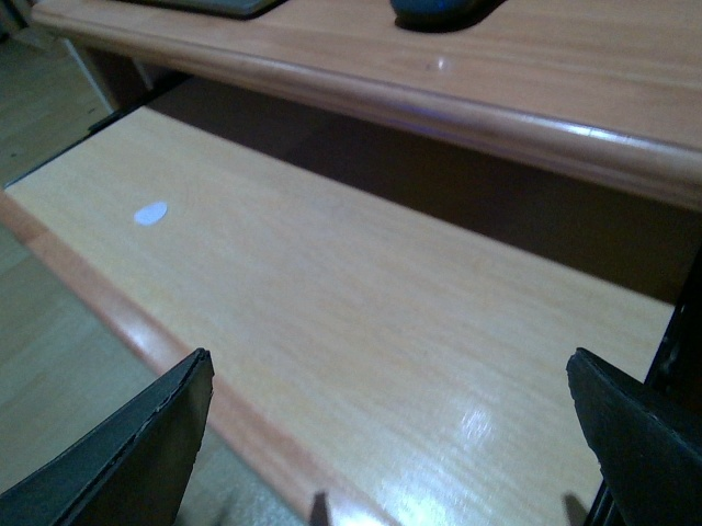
**If I'm looking through this camera, how far away is the surface at <587, 372> (mm)? A rough figure will do.**
The camera is 95 millimetres from the surface at <587, 372>.

**what is distance of the surface at <106, 219> to the camera
Report lengths in mm. A rough figure will do.**
I'd say 326 millimetres.

**In this image, is the surface at <512, 381> over 400 millimetres away from the camera? True or false?**
false

